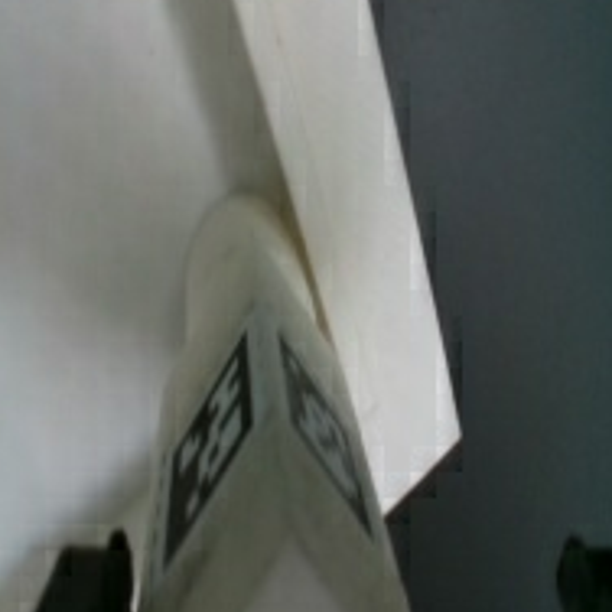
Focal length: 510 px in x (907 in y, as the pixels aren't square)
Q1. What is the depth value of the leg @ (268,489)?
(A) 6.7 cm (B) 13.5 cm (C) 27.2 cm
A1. (A)

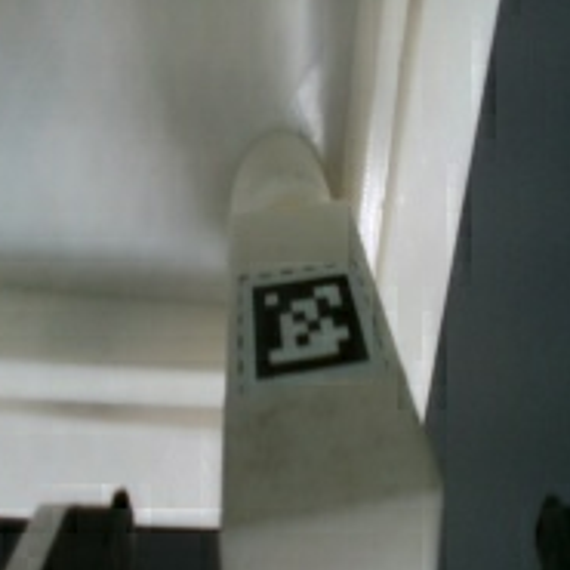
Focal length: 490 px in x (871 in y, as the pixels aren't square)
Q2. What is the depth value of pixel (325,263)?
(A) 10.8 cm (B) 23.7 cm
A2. (A)

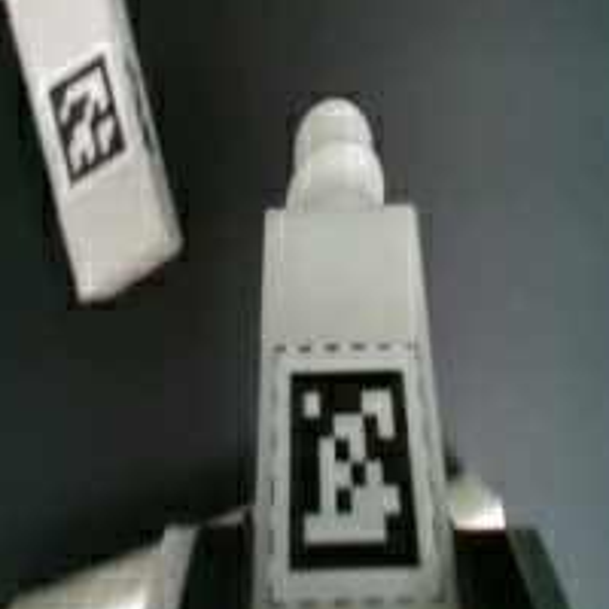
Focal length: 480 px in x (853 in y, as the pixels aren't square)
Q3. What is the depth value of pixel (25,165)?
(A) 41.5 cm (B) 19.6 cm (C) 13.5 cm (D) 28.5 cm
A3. (B)

